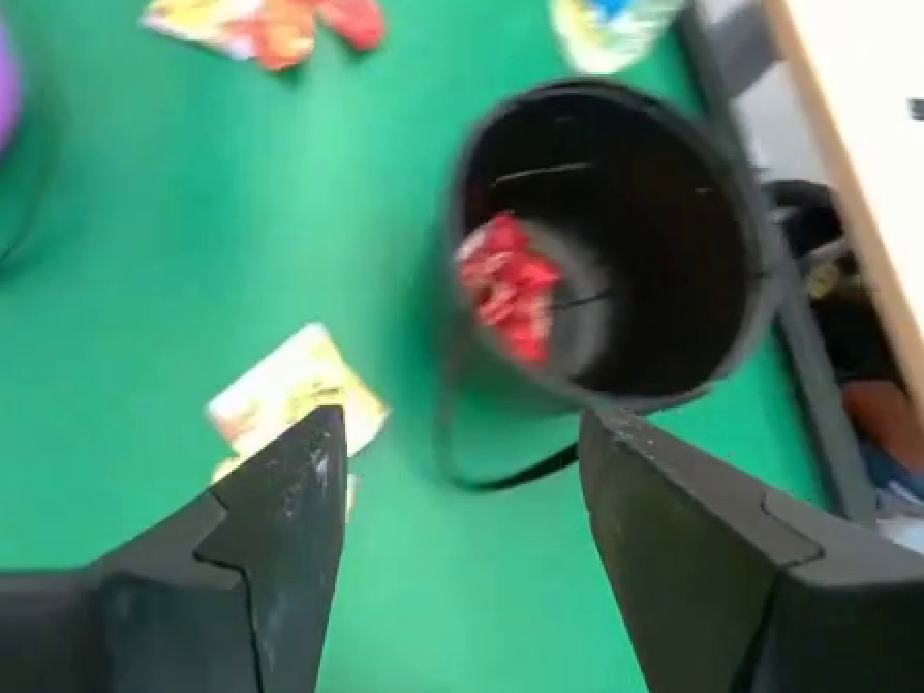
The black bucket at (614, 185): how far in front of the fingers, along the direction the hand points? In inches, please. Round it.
13
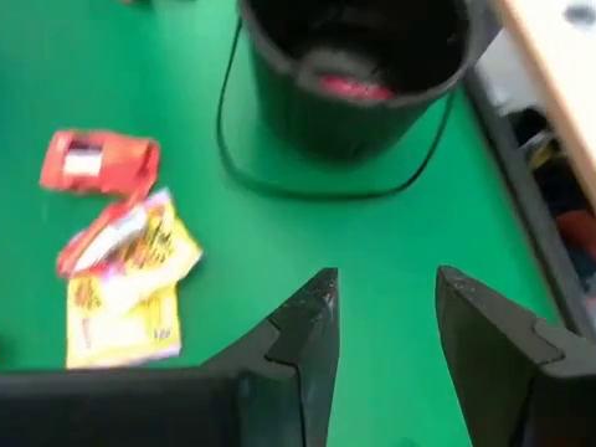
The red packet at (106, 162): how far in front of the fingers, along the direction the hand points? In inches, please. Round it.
9
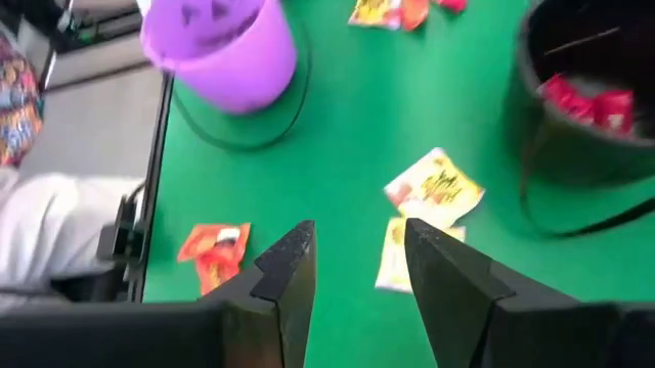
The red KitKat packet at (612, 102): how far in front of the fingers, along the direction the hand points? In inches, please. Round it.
10
